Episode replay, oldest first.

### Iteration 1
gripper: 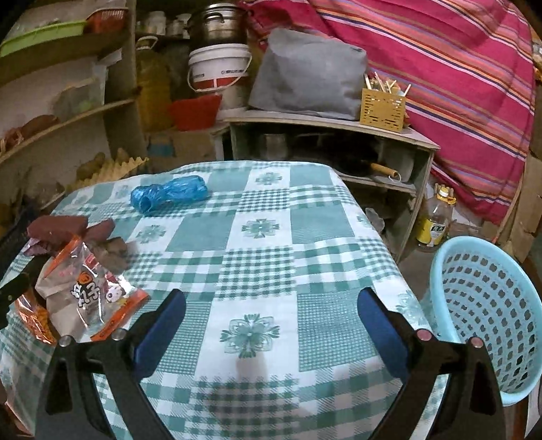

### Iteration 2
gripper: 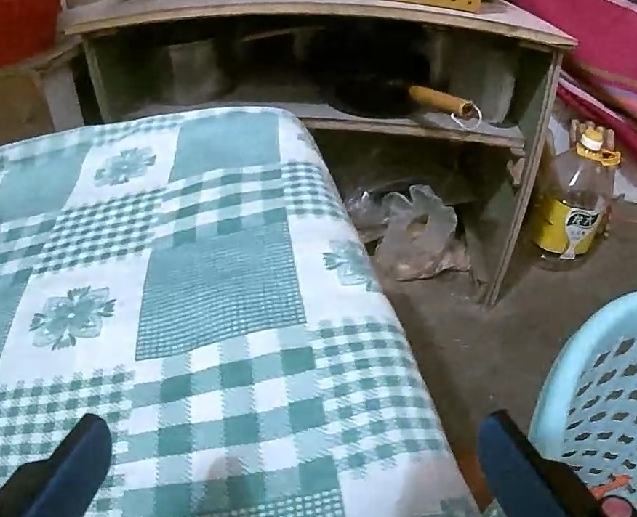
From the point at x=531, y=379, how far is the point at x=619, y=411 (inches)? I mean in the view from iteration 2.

22.2 inches

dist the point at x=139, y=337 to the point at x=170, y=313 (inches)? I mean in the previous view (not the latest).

1.0 inches


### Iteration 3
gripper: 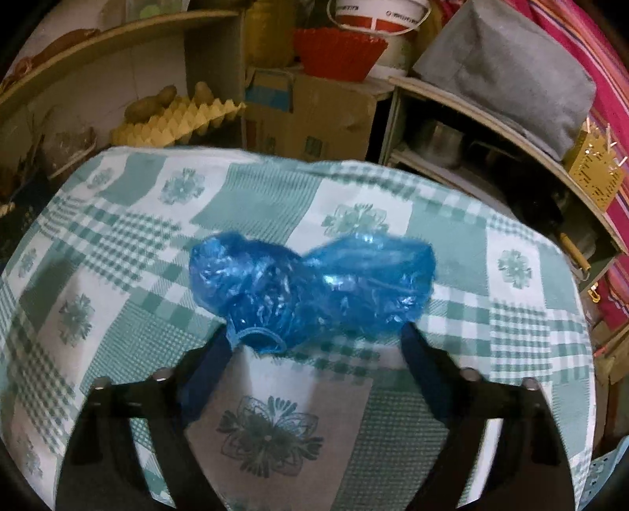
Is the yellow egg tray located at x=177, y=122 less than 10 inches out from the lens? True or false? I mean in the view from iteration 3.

false

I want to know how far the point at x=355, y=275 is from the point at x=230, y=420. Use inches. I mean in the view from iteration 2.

3.9 inches

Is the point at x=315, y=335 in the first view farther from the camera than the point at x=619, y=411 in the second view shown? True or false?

false

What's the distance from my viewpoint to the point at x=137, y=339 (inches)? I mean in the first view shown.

2.4 inches

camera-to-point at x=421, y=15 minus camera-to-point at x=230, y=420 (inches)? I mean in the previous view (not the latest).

14.6 inches

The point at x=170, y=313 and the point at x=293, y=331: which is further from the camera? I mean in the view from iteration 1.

the point at x=293, y=331

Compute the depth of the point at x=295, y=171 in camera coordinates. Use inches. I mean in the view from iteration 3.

7.6 inches

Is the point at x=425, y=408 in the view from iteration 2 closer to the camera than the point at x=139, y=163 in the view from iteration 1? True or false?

true

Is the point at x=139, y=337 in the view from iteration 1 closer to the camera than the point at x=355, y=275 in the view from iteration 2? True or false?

true

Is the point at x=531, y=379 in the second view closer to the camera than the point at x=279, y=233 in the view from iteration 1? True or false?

false

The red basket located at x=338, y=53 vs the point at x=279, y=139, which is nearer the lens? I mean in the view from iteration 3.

the red basket located at x=338, y=53

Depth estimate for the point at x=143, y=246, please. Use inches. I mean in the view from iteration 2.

9.7 inches

